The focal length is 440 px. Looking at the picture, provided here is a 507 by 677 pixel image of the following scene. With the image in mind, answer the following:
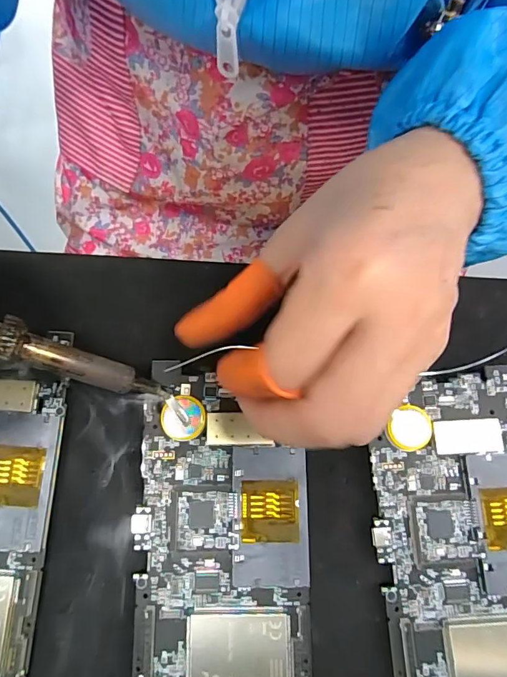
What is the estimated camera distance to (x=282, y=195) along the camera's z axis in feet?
1.078

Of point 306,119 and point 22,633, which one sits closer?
point 22,633

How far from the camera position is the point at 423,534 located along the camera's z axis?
189 mm

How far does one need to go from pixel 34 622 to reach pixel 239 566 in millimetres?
89

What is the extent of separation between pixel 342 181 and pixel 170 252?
23.0 centimetres

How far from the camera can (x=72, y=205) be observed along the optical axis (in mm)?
383

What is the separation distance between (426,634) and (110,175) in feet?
1.177

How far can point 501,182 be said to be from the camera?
0.563 feet

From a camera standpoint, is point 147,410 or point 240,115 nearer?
point 147,410

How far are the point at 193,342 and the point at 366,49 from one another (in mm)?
159

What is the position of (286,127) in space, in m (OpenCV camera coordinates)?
(0.021, -0.138, 0.292)

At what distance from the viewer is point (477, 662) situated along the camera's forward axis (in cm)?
17.6

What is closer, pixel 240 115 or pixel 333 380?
pixel 333 380

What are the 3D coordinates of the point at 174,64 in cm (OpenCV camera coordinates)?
(-5.0, -17.2, 28.0)

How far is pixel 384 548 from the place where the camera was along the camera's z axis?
0.188 meters

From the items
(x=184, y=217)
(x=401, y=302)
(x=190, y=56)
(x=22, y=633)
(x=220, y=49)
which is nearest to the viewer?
(x=401, y=302)

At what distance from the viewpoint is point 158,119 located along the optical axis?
30.9cm

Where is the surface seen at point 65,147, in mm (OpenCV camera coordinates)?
(-155, -157, 363)

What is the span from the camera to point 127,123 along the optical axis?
33.2cm

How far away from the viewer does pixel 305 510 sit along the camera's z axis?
0.617ft

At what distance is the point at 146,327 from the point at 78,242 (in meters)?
0.252

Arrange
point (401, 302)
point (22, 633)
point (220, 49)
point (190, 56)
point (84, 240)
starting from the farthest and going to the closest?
point (84, 240) > point (190, 56) > point (220, 49) > point (22, 633) > point (401, 302)

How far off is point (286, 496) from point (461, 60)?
0.188m
